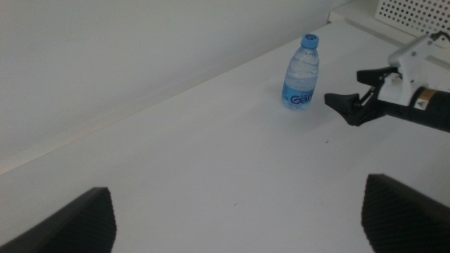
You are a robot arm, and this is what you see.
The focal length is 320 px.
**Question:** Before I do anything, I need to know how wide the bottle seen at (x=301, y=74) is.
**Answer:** about 0.060 metres

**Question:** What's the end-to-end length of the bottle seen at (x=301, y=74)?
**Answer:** about 0.154 metres

